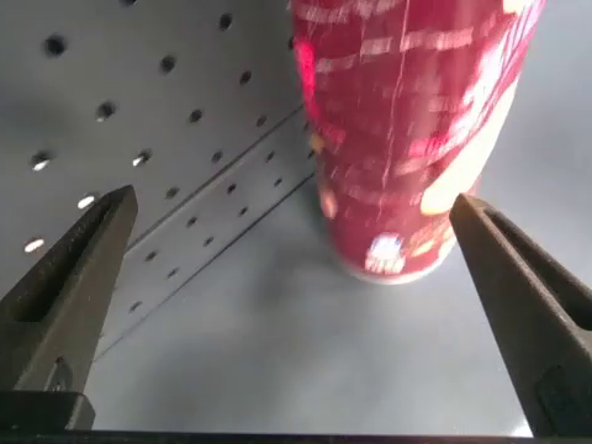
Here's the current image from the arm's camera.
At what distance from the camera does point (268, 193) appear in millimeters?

219 mm

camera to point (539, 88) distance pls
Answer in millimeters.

254 mm

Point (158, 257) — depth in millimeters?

187 mm

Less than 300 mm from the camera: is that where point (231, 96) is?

Yes

